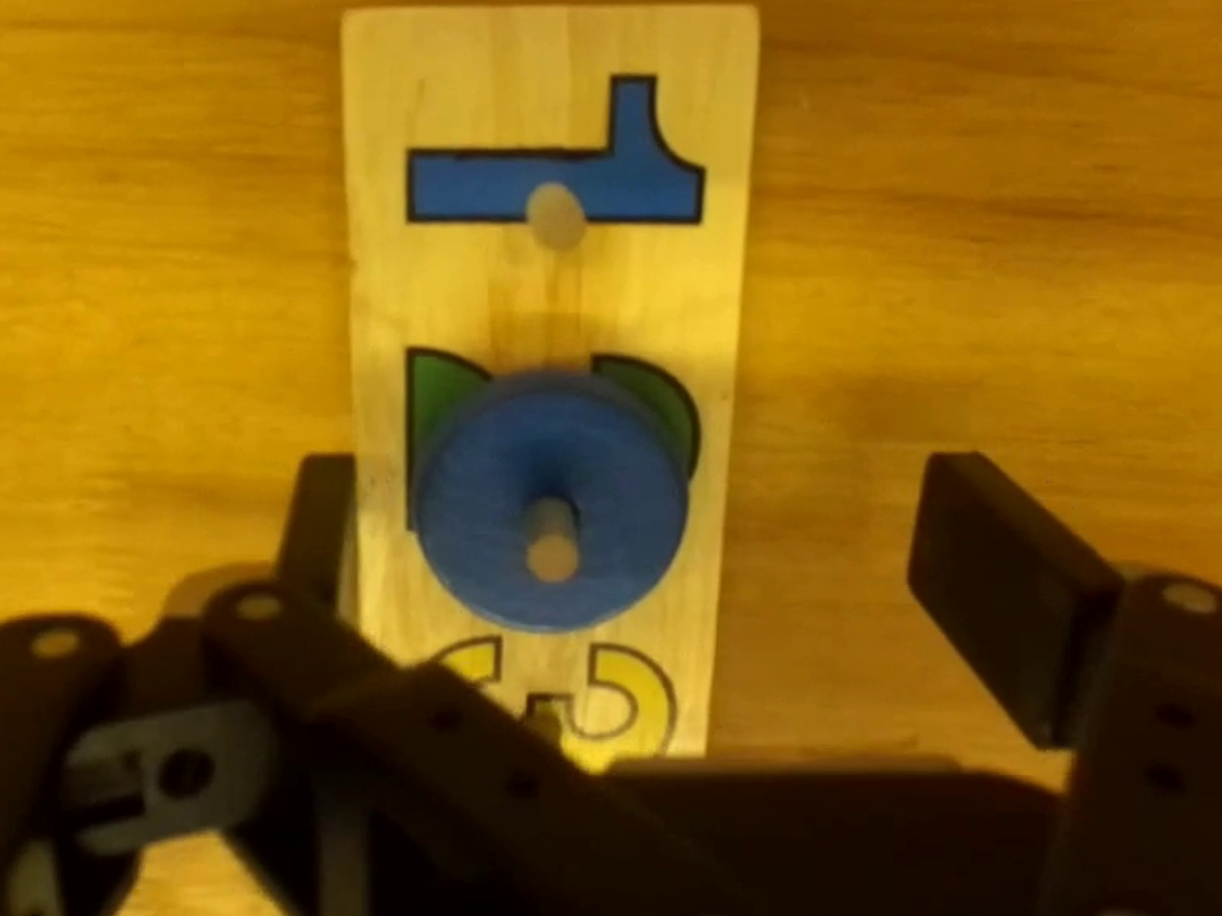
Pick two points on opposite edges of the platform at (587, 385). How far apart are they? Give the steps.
Real size ≈ 5.6 cm
Endpoints: (352, 385), (734, 385)
Size in the image = 734 − 352 = 382 px
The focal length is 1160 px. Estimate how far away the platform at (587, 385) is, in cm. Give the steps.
Depth = focal length × real size / size in the image = 1160 × 5.6 / 382 = 17.0 cm
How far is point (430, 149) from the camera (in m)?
0.162
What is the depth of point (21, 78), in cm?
16.3
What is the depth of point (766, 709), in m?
0.192
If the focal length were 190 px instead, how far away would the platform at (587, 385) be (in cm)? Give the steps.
Depth = focal length × real size / size in the image = 190 × 5.6 / 382 = 2.8 cm
